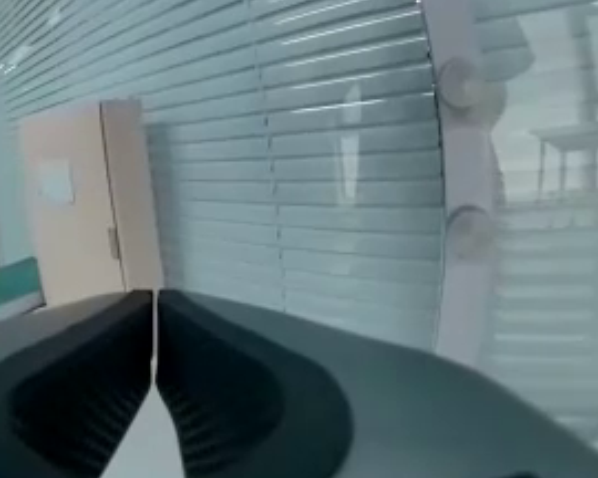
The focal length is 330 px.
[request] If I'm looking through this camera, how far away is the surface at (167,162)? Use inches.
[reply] The surface at (167,162) appears at a camera distance of 14.4in.
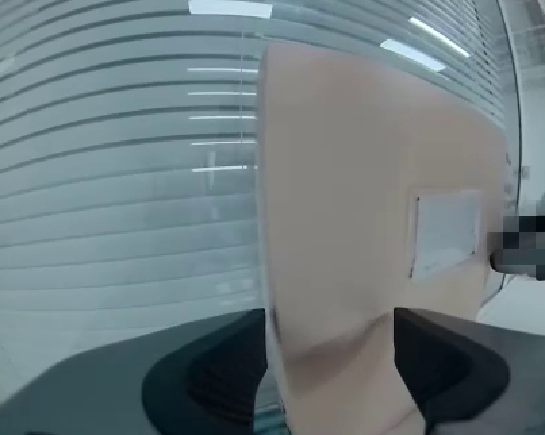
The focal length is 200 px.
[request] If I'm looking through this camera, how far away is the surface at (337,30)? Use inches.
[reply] The surface at (337,30) appears at a camera distance of 5.8in.
